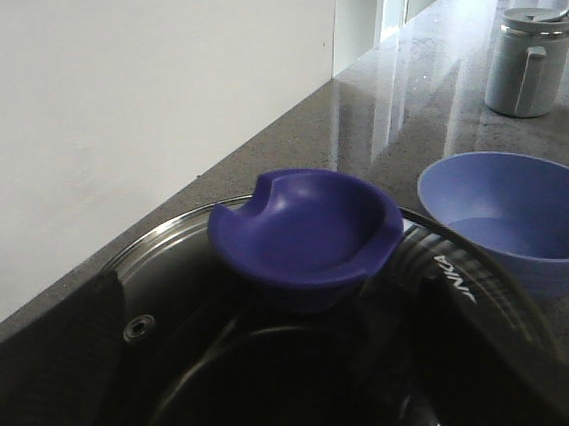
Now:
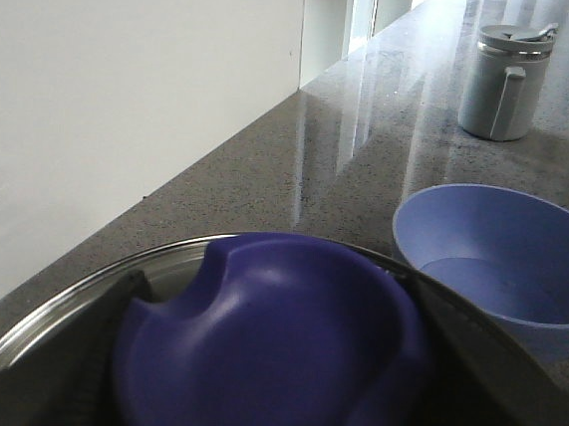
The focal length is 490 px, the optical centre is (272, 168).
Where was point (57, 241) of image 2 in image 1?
[130, 211]
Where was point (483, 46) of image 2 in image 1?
[507, 28]
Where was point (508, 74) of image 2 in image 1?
[529, 53]
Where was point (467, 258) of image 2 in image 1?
[490, 218]
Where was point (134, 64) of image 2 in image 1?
[187, 59]
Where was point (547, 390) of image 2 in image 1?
on the gripper
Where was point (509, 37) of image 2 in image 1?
[531, 19]
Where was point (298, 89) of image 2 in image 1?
[331, 77]
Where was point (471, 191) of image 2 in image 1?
[490, 159]
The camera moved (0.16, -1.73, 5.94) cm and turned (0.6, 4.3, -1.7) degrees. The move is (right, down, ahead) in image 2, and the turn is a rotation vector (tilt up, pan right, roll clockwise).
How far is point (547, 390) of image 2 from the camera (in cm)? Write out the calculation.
In image 1: it moves with the camera, so can't triangulate
Estimated depth ~ 7.1 cm
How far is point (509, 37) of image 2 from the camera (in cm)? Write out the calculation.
In image 1: (531, 19)
Lens distortion: small
With the camera's turn undone = (531, 19) rotated by (-0.6, -4.3, 1.7) degrees = (489, 37)
Disparity in x = 489 - 509 = -20 px
Pixels from centre = 489 - 272 = 217 px
Depth = (focal length * move right - pixels from centre * move ahead) / disparity = (490 * 0.16 - 217 * 5.94) / (-20) = (78.4 - 1288.98) / (-20) = -1210.58 / (-20) = 60.5 cm
